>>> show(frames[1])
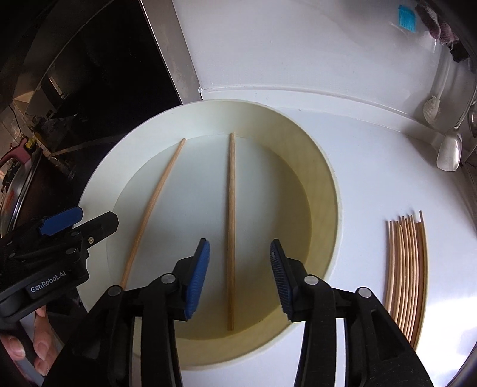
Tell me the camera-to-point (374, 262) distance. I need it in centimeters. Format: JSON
{"result_cm": 16.3}

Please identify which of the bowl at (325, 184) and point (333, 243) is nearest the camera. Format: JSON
{"result": "point (333, 243)"}

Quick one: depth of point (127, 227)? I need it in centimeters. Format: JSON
{"result_cm": 20.1}

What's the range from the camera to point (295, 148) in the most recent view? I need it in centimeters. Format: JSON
{"result_cm": 18.3}

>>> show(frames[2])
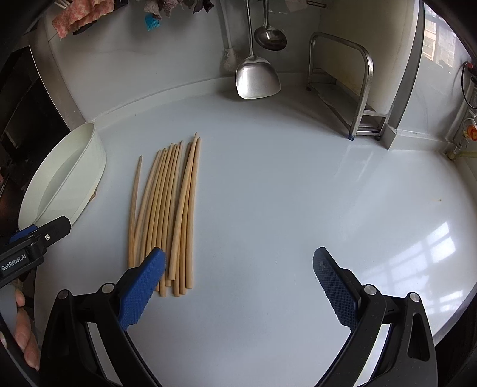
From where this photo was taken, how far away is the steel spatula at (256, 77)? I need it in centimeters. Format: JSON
{"result_cm": 31.2}

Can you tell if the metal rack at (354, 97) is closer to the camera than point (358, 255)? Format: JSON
{"result": false}

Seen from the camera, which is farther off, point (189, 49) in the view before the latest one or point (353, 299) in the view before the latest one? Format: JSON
{"result": "point (189, 49) in the view before the latest one"}

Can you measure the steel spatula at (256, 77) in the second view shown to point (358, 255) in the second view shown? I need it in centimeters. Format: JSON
{"result_cm": 36.4}

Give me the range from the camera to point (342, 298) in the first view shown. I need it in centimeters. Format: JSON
{"result_cm": 6.7}

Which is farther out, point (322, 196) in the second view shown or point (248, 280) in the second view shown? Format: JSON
{"result": "point (322, 196) in the second view shown"}

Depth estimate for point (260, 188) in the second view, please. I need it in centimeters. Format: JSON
{"result_cm": 24.6}

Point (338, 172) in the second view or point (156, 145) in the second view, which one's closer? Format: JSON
{"result": "point (338, 172) in the second view"}

